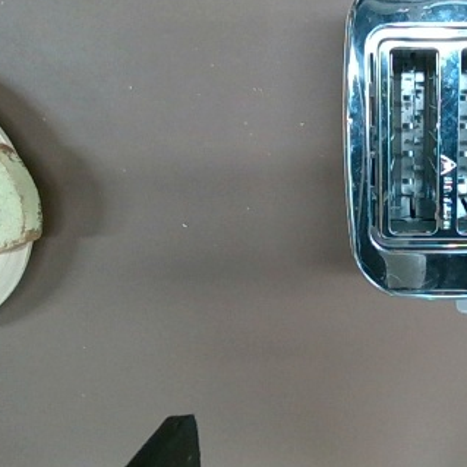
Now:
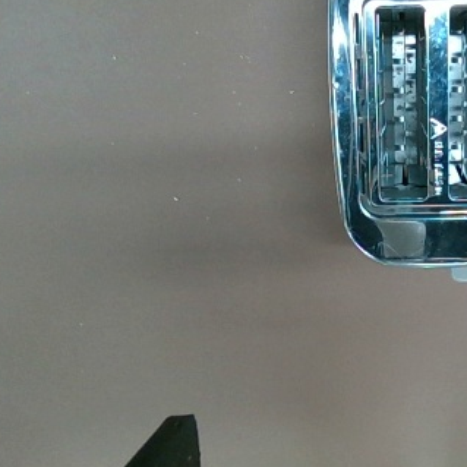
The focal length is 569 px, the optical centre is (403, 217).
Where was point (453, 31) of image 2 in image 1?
[463, 71]
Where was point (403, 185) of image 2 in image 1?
[411, 217]
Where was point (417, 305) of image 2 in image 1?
[420, 335]
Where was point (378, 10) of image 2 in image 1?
[392, 51]
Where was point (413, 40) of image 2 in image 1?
[422, 77]
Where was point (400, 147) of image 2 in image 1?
[408, 180]
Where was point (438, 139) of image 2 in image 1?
[448, 175]
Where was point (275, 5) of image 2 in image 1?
[289, 40]
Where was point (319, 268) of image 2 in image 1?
[324, 296]
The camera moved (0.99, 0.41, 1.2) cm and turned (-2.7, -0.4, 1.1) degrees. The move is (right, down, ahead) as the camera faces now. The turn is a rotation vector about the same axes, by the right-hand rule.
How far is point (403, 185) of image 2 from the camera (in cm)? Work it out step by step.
Match in image 1: (411, 217)
Lens distortion: small
Without the rotation = (411, 217) rotated by (2.7, 0.4, -1.1) degrees = (415, 190)
Parallax in x = 415 - 403 = 12 px
Pixels from centre = 415 - 403 = 12 px
Depth = (focal length * move right - pixels from centre * move ahead) / parallax = (569 * 0.99 - 12 * 1.2) / 12 = (563.31 - 14.4) / 12 = 548.91 / 12 = 45.7 cm
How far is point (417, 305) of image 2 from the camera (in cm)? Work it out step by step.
Match in image 1: (420, 335)
Lens distortion: small
Without the rotation = (420, 335) rotated by (2.7, 0.4, -1.1) degrees = (426, 307)
Parallax in x = 426 - 417 = 9 px, too small to triangulate
Estimated depth ~ 63.6 cm
